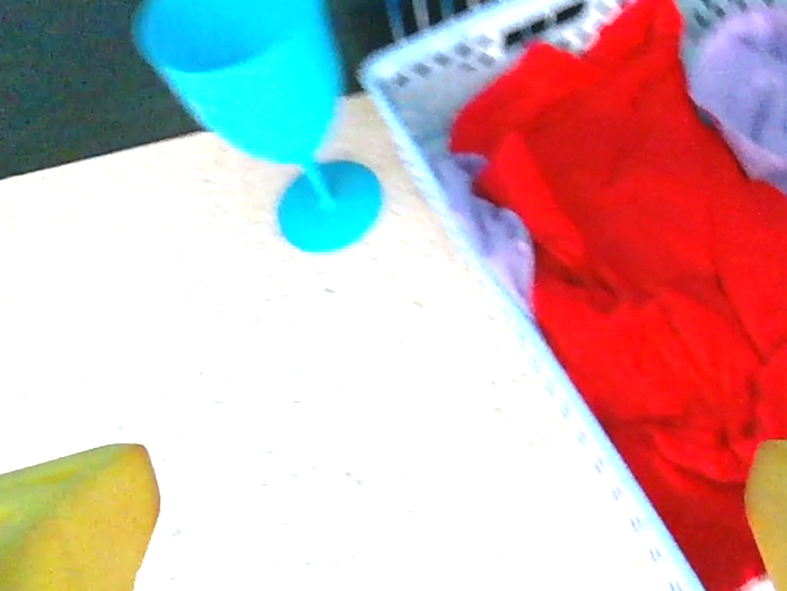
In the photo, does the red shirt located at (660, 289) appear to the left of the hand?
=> no
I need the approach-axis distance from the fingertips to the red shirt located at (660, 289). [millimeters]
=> 193 millimetres
